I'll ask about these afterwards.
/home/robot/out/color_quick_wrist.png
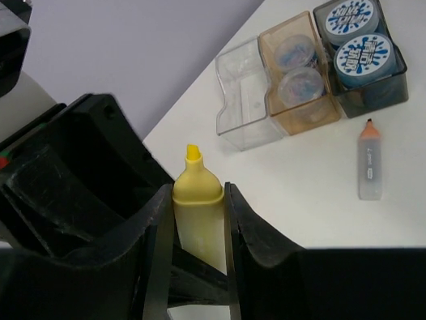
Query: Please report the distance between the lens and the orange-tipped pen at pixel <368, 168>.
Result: 36.9 centimetres
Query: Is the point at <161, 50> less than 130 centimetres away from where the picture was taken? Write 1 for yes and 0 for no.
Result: 1
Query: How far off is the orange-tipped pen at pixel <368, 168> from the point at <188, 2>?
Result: 42.1 centimetres
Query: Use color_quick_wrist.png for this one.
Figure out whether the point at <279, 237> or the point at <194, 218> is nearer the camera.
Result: the point at <279, 237>
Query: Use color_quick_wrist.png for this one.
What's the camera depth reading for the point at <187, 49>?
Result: 61.9 centimetres
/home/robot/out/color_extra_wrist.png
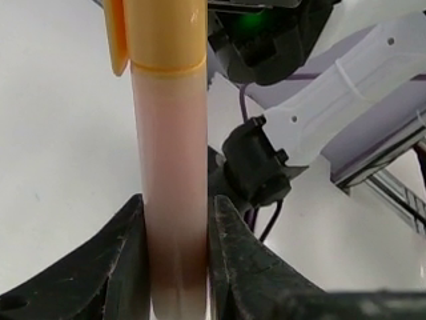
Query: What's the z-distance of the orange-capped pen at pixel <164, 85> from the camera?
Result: 9.1 centimetres
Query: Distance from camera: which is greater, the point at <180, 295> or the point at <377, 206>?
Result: the point at <377, 206>
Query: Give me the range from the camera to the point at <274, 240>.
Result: 71.9 centimetres
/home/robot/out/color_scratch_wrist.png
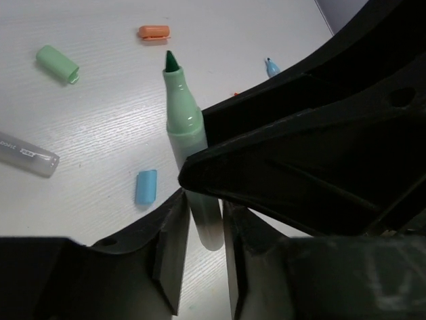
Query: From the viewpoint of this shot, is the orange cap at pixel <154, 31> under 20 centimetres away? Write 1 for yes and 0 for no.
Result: 0
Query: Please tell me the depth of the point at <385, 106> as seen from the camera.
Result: 8.1 centimetres
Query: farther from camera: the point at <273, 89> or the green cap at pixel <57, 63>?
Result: the green cap at pixel <57, 63>
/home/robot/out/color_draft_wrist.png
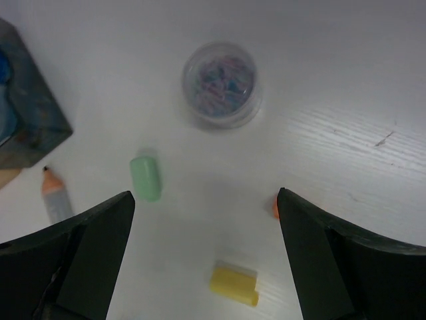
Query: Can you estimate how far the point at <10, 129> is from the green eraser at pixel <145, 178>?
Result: 12.3 centimetres
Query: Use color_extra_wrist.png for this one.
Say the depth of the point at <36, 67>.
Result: 60.1 centimetres
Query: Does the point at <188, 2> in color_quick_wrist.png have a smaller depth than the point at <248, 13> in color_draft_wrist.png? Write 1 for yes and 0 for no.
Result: 0
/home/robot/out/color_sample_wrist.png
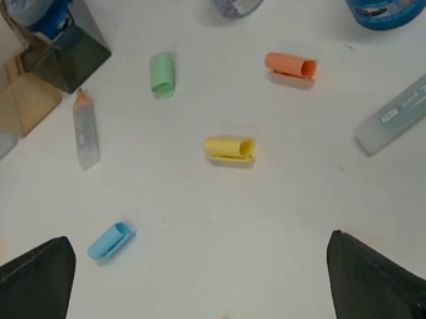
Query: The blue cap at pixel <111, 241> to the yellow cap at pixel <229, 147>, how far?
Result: 14.0 centimetres
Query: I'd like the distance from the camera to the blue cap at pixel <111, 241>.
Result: 44.9 centimetres
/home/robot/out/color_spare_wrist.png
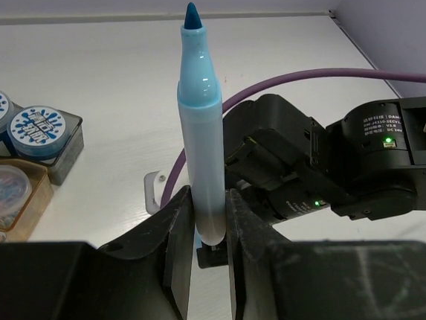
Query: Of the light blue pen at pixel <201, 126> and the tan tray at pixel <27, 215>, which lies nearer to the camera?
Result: the light blue pen
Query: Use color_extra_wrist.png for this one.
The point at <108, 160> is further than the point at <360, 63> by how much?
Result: 10.7 centimetres
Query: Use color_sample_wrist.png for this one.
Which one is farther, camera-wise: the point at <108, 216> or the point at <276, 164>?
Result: the point at <108, 216>
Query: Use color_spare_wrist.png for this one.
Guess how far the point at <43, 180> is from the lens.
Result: 33.5 centimetres
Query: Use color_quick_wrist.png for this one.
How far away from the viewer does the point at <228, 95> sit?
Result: 53.1 centimetres
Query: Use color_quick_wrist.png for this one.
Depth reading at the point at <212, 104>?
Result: 57.9 centimetres
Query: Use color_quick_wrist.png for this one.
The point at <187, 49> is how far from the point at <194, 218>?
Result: 53.2 centimetres
